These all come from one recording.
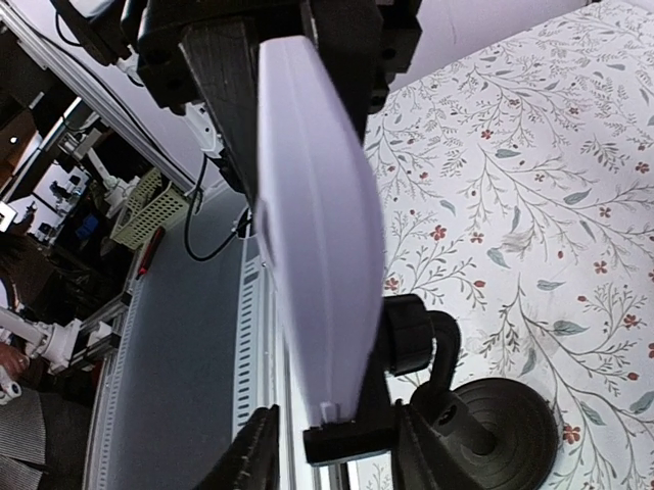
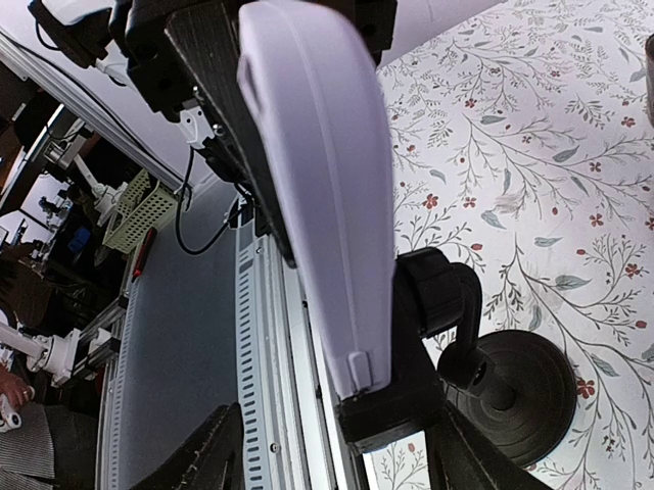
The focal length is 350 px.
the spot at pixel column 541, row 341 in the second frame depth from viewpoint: 225 millimeters
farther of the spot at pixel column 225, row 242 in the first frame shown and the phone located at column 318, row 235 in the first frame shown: the spot at pixel column 225, row 242 in the first frame shown
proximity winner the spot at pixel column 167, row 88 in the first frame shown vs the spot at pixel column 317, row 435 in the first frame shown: the spot at pixel column 317, row 435 in the first frame shown
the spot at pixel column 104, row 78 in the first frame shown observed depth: 564 millimeters
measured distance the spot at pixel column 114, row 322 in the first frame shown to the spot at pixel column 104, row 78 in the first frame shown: 558 millimeters
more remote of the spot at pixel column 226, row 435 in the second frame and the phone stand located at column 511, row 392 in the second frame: the phone stand located at column 511, row 392 in the second frame
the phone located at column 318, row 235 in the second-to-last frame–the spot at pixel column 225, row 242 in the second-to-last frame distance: 591 millimeters
